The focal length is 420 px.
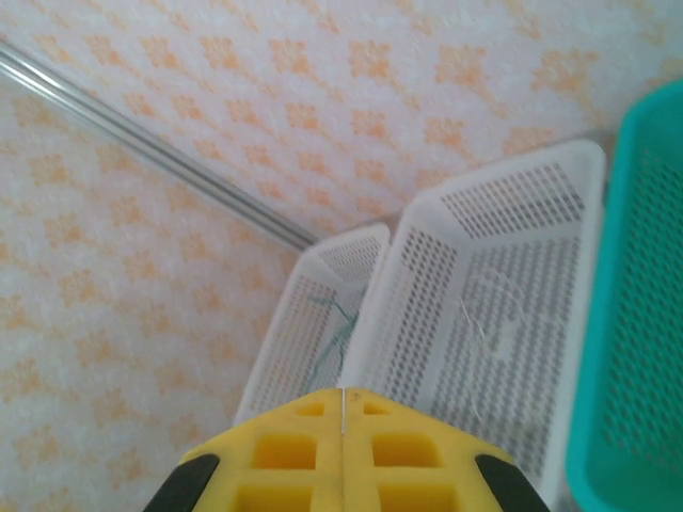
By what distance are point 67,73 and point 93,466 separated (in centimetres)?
58.9

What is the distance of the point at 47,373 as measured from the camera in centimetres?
59.1

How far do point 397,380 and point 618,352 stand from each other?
0.872 ft

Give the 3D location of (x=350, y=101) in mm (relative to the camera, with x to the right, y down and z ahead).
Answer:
(6, -182, 503)

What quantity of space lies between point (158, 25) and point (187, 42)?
1.40 inches

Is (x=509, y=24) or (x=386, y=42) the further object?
(x=386, y=42)

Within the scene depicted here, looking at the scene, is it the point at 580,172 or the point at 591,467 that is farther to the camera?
the point at 580,172

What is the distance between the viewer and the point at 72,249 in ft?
2.09

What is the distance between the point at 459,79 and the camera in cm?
42.8

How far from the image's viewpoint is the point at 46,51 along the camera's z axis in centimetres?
59.8

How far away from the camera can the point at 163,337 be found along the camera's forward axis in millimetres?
692

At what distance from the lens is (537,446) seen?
0.39 meters

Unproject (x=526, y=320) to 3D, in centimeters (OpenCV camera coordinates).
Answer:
(20.2, 7.6, 46.4)

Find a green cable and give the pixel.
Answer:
(348, 324)

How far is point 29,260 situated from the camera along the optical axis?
23.70 inches

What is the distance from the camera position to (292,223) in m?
0.84

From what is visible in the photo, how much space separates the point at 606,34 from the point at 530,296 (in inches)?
10.45

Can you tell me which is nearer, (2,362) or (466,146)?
(466,146)
